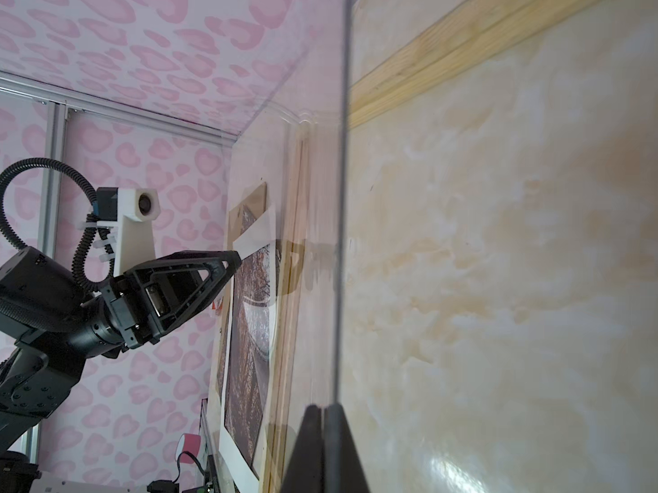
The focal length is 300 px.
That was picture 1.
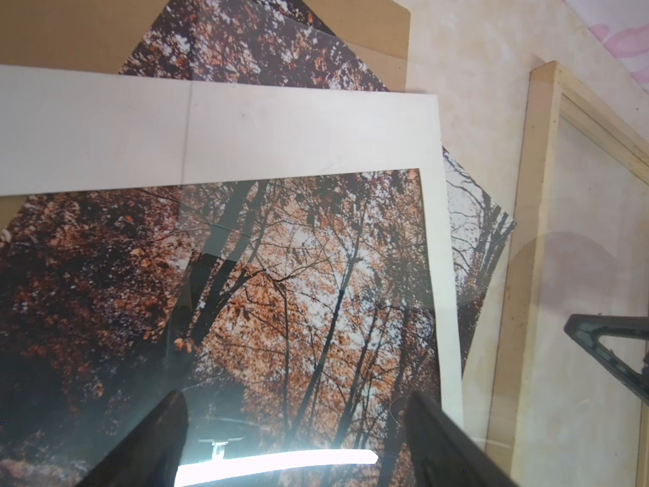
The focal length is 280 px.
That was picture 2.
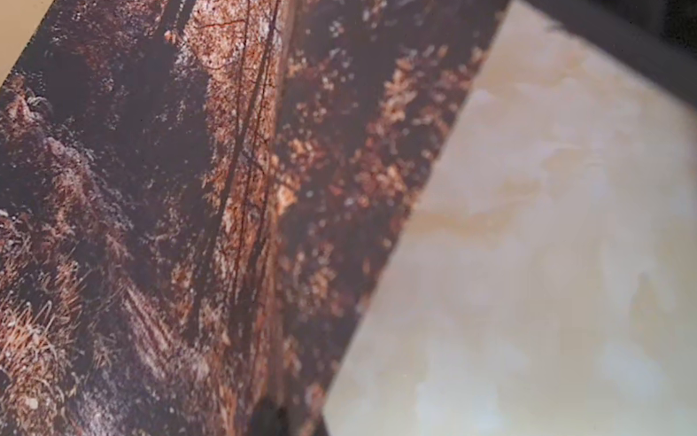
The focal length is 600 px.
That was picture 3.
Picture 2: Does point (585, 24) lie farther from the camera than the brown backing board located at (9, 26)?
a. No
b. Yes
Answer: b.
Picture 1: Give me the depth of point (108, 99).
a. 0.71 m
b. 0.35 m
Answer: a.
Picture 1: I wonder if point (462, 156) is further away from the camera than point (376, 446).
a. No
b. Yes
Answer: a.
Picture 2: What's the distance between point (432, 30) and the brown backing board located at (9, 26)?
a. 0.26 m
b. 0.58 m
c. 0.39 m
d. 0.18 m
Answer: a.
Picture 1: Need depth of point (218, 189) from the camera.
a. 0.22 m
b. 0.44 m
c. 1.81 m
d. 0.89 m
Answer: d.
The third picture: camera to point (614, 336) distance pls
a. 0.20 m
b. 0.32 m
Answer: a.
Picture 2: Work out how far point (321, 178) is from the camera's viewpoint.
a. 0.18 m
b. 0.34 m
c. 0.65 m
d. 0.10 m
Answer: a.
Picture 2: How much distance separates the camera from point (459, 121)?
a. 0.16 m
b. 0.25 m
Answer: b.
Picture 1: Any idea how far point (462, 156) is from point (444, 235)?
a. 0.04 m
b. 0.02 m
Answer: a.
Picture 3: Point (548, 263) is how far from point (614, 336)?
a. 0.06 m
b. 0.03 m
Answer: b.
